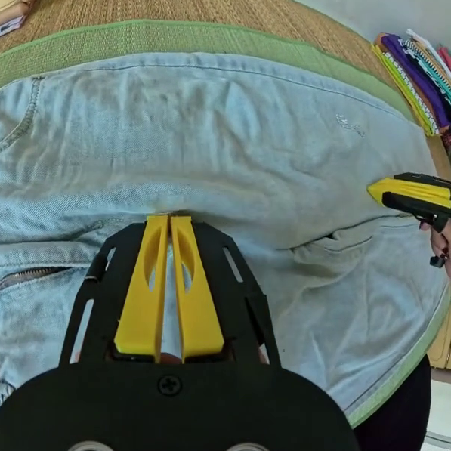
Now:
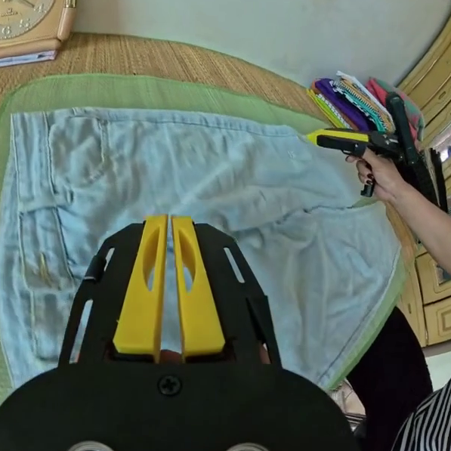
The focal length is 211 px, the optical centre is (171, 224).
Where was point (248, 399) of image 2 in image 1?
on the gripper
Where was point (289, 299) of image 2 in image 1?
hidden
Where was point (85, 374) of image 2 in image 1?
on the gripper
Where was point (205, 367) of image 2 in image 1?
on the gripper
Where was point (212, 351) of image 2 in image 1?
on the gripper
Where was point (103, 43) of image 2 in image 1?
out of view
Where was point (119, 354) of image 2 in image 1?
on the gripper
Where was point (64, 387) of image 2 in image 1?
on the gripper
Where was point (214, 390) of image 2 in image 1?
on the gripper
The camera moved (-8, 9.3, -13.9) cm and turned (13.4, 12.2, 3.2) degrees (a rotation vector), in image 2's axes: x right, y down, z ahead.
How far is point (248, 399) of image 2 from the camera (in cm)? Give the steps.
Same point in image 1: it moves with the camera, so can't triangulate
Depth ≈ 4.2 cm
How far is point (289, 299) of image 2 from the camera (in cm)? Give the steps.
Same point in image 1: hidden, so can't triangulate
Depth ≈ 28.8 cm
